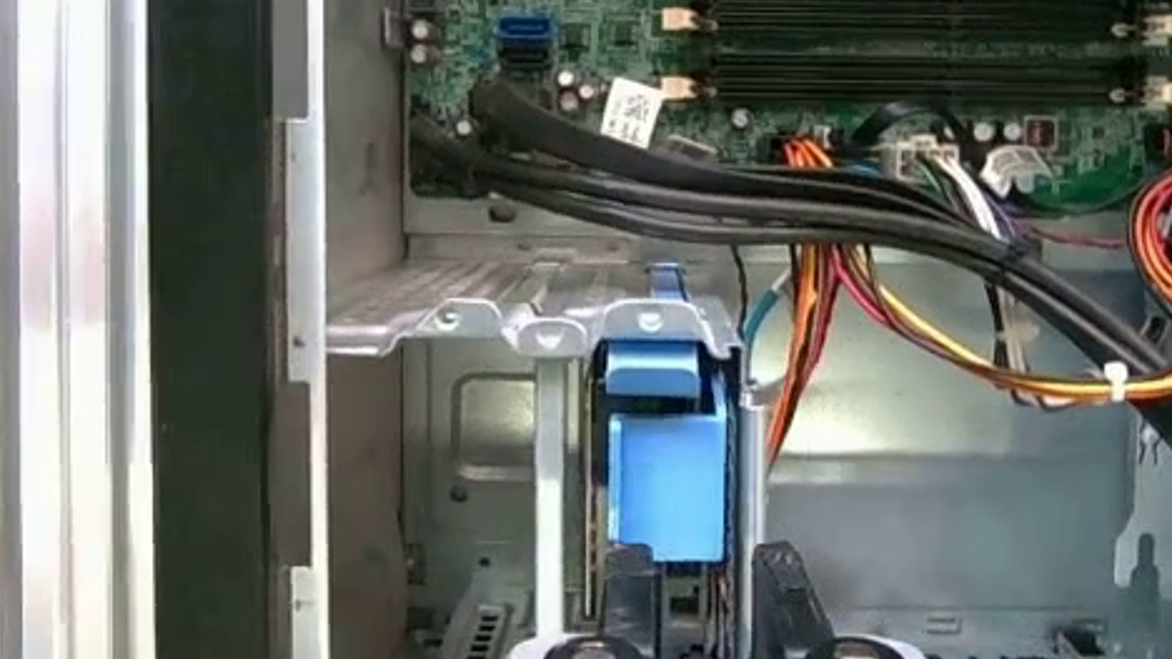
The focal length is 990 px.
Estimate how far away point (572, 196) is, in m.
0.250
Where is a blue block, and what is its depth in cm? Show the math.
Location: (669, 459)
Edges: (668, 417), (668, 562)
Span in pixels = 562 - 417 = 145 px
Physical span ~ 2.7 cm
Depth = focal length * physical span / span in pixels = 990 * 2.7 / 145 = 18.4 cm
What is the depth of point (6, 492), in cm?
33.8
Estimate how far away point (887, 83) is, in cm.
31.0
